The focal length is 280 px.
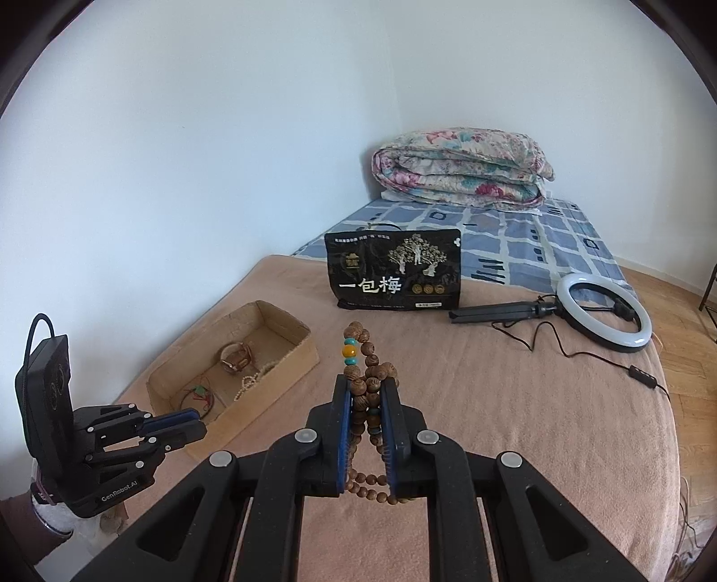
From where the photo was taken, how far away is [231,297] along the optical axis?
0.616m

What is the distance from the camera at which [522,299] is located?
18.91 inches

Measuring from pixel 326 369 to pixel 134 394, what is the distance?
1.324 ft

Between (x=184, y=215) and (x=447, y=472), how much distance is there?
2.105 ft

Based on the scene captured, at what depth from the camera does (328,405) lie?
0.329 ft

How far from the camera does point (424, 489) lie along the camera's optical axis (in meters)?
0.065

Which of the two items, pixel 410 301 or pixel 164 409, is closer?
pixel 164 409

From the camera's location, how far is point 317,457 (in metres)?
0.074

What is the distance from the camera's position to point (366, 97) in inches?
37.81

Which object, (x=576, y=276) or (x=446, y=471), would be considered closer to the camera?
(x=446, y=471)

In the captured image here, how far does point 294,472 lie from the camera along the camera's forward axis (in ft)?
0.205

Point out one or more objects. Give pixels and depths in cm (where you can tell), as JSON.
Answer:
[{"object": "bead necklace", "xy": [368, 376]}, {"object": "box", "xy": [268, 394], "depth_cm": 35.2}]

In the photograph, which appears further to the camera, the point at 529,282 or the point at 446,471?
the point at 529,282

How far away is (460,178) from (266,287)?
84.2cm

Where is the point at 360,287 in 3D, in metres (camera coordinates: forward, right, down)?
(0.499, 0.000, -0.042)

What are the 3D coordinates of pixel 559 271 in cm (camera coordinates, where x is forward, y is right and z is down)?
(57.4, 51.5, -10.1)

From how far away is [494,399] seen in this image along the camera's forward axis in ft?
1.075

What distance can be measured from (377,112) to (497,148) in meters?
0.616
